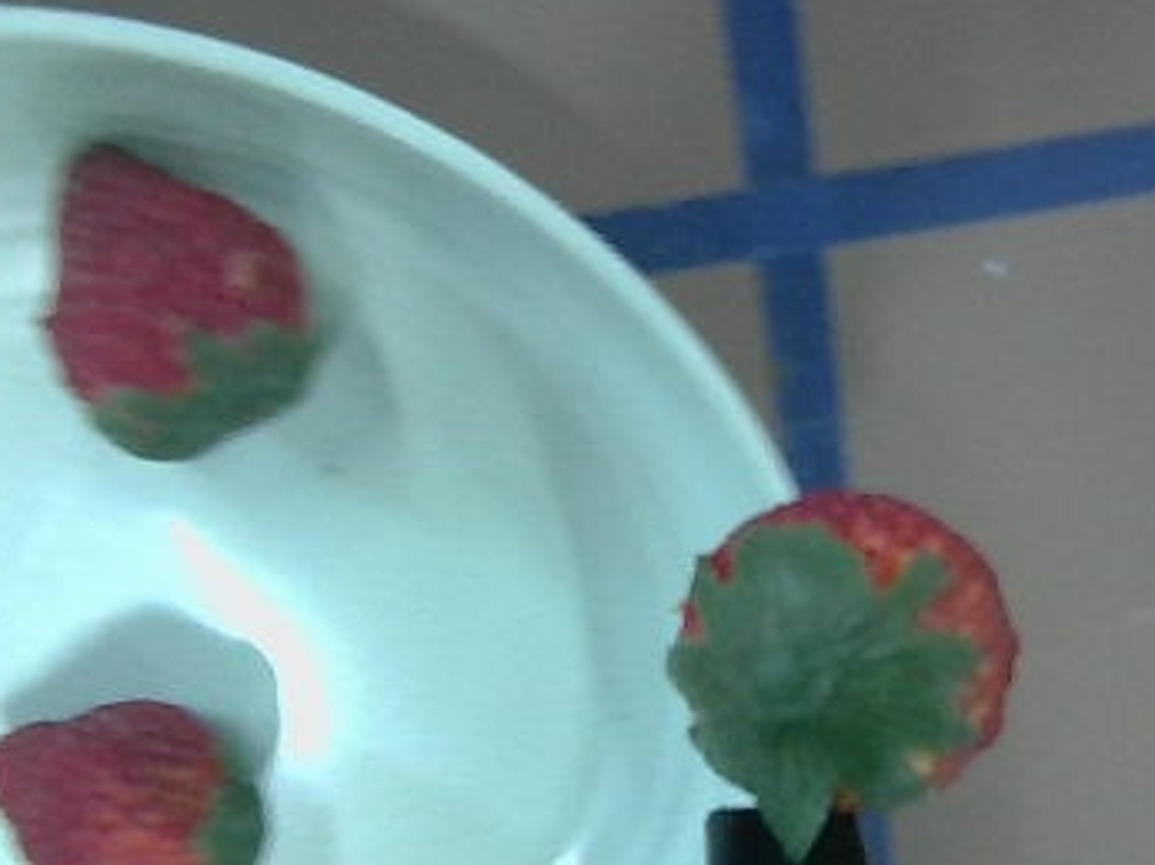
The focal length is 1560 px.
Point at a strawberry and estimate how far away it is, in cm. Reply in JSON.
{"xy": [846, 646], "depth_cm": 14.5}
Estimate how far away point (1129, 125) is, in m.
0.221
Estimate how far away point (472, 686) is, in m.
0.235
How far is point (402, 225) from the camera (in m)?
0.196
